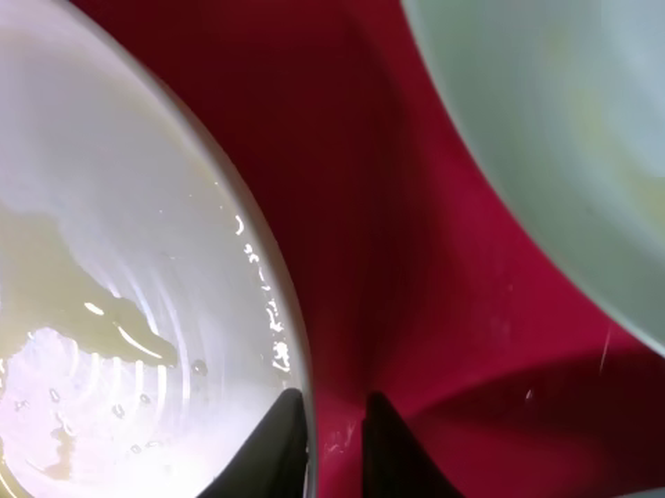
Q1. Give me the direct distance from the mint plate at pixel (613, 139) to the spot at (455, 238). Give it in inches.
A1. Roughly 1.2 inches.

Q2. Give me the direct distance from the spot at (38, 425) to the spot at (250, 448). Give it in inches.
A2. Roughly 4.5 inches.

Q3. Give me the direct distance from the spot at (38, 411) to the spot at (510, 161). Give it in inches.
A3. Roughly 6.0 inches.

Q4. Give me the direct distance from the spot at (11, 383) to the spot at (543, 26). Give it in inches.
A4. Roughly 6.6 inches.

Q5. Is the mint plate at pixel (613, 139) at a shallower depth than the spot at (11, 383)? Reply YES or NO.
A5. YES.

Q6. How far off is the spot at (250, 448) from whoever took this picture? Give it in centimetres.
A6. Roughly 6.7 centimetres.

